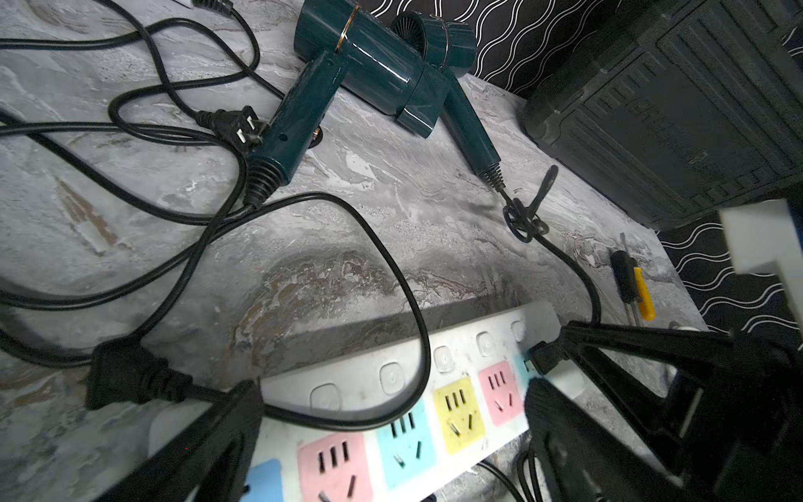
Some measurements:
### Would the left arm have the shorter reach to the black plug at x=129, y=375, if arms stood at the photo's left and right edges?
Yes

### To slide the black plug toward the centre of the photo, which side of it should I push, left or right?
Left

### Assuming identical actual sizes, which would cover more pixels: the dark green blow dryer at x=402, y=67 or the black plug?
The black plug

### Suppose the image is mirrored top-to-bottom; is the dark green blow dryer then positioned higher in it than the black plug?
No

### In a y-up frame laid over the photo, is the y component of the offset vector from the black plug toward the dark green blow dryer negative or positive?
Positive

